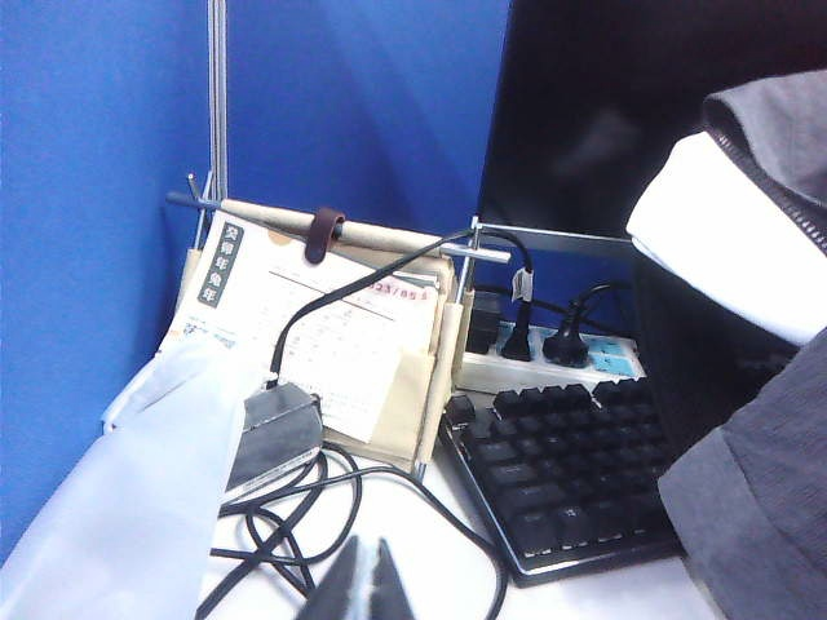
If this image were spun half a turn, would the gripper appear left of the power strip at pixel 520,373?
A: no
B: yes
Answer: A
Sorting detections by x ascending, would the gray clothes at pixel 763,517 come before or after an object sitting exactly at the image centre?
A: after
B: before
Answer: A
